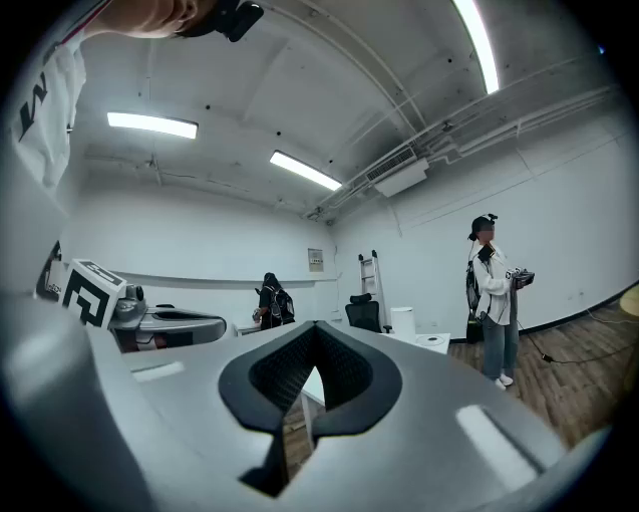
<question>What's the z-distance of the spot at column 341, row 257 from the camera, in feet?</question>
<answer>12.1 feet.</answer>
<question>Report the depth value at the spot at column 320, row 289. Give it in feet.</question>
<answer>11.0 feet.</answer>
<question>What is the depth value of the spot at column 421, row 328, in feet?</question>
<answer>7.0 feet.</answer>
